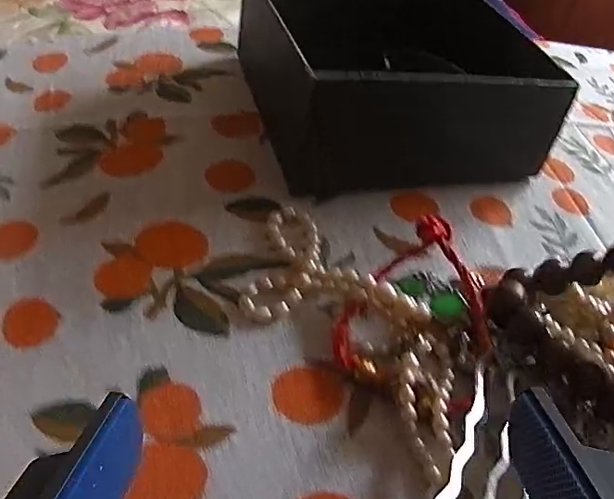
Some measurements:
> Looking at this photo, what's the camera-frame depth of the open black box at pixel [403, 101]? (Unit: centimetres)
20.7 centimetres or so.
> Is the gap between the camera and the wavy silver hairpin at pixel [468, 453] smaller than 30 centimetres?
Yes
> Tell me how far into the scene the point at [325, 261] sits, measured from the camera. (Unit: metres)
Estimated at 0.212 metres.
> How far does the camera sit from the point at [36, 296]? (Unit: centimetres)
I'd estimate 18.2 centimetres.
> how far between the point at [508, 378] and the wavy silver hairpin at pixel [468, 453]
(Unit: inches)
It's about 1.3 inches.
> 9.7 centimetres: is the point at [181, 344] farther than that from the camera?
Yes
